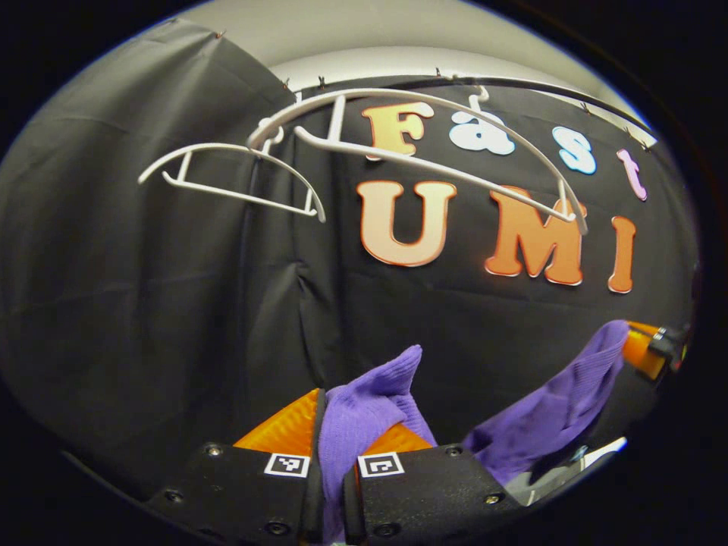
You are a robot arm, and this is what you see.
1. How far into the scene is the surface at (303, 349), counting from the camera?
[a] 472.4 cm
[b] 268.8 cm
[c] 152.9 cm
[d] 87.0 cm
d
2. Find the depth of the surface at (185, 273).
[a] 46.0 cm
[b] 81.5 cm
a
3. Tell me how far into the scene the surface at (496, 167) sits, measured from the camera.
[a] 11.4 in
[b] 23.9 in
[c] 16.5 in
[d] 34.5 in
b
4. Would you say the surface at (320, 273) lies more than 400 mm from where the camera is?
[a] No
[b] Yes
b
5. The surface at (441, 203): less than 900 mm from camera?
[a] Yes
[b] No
a
